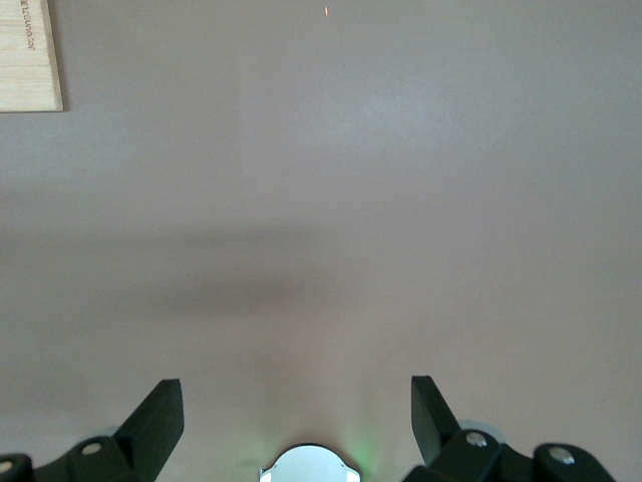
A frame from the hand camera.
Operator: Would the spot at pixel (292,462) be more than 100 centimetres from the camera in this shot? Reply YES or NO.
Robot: NO
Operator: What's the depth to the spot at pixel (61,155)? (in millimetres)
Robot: 621 millimetres
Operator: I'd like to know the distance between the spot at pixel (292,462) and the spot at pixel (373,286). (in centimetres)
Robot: 35.7 centimetres
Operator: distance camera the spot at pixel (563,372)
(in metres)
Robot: 0.682 metres
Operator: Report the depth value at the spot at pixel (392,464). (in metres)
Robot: 0.726 metres
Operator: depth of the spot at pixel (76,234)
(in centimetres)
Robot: 64.7 centimetres
